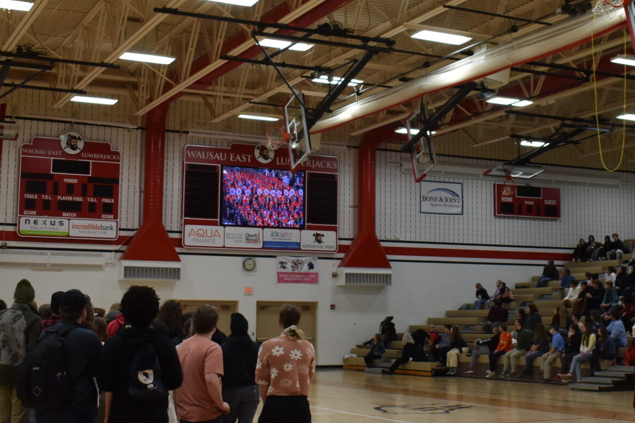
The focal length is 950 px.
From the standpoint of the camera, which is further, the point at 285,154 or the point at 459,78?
the point at 285,154

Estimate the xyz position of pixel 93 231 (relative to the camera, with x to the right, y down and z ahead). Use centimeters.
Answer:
(-580, 50, 2585)

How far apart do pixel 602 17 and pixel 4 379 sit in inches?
415

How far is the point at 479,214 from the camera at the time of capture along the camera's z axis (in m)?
30.6

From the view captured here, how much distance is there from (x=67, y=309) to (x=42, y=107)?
20.5 metres

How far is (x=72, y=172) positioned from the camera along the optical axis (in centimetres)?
2587

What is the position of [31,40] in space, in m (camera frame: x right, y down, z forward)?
(-6.57, -3.98, 22.90)

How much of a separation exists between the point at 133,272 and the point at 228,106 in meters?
5.09

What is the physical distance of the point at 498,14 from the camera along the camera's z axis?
1653 cm

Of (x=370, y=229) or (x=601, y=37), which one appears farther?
(x=370, y=229)

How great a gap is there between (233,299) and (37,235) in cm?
545

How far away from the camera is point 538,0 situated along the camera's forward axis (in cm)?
1769

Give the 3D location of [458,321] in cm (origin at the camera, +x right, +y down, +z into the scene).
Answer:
(429, 333, 2858)

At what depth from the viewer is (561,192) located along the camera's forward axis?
104 feet

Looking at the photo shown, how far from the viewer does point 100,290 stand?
2564 cm

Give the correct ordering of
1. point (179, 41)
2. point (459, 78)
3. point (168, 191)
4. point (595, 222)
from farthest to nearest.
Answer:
point (595, 222), point (168, 191), point (179, 41), point (459, 78)

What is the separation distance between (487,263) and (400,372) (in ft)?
20.6

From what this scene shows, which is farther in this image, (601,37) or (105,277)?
(105,277)

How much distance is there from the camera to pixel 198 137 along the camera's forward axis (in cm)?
2712

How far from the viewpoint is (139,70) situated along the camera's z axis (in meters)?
25.0

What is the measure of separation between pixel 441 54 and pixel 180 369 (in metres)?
16.1

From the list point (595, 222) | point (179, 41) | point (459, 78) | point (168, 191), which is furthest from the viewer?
point (595, 222)

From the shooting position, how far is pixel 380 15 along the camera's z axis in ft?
64.3
